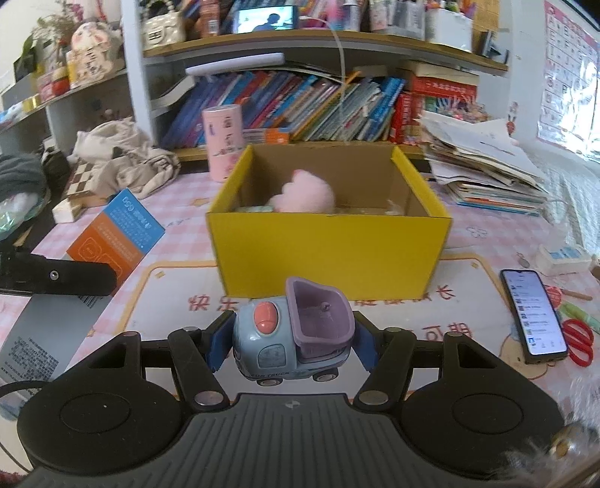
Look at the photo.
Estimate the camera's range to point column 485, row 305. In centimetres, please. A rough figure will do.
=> 29 centimetres
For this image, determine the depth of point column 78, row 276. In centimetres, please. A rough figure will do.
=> 11 centimetres
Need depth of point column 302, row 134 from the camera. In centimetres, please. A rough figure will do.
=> 66 centimetres
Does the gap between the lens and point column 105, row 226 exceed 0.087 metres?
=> Yes
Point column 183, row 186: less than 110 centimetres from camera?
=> Yes
